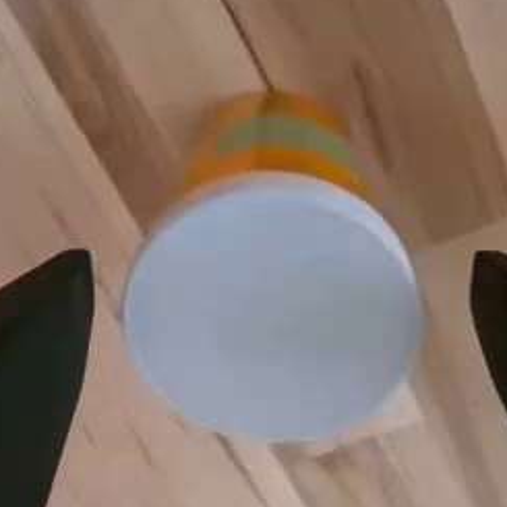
Is the round white cap at (274, 290) more than 0.7 inches in width? (yes/no)
yes
